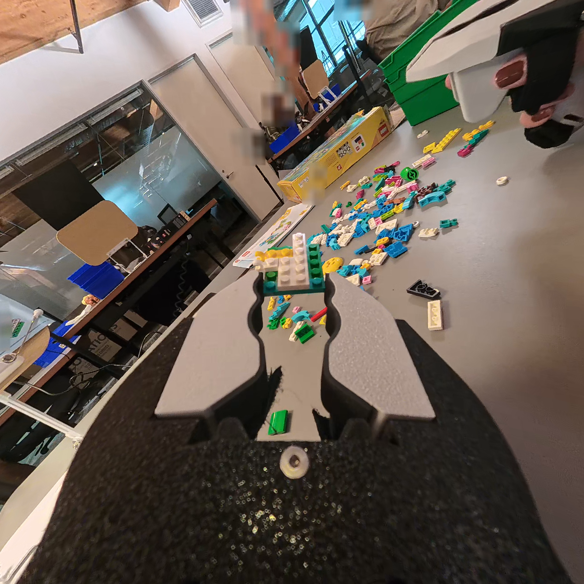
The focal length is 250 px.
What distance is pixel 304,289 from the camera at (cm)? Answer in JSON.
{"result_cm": 12.4}

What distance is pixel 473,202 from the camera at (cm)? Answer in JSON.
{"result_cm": 23.5}

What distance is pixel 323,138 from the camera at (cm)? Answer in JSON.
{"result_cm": 258.4}

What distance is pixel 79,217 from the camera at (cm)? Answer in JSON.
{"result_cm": 129.7}

